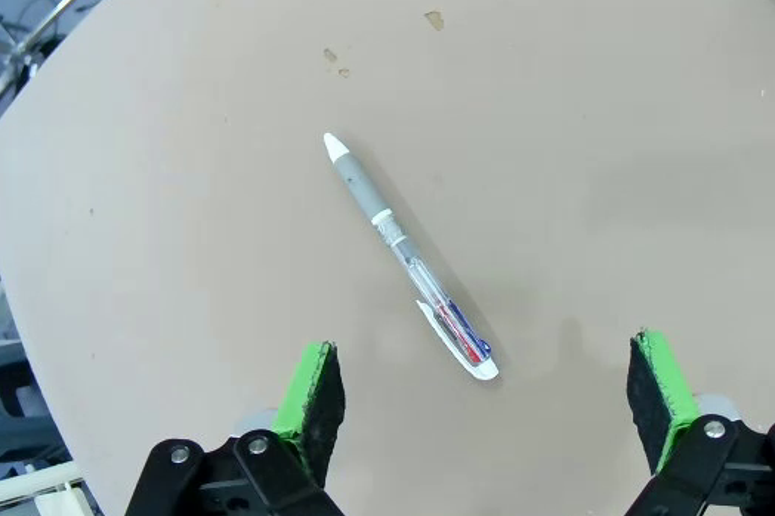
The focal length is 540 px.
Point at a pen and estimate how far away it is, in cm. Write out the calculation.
Pixel: (440, 308)
Edge pixels: (325, 145), (490, 378)
Size in pixels = √((490 − 325)² + (378 − 145)²) = 286 px
Real size ≈ 13.5 cm
Depth = focal length × real size / size in pixels = 540 × 13.5 / 286 = 25.5 cm
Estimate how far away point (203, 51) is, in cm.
28.1
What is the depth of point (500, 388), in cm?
23.9
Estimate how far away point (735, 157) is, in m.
0.234
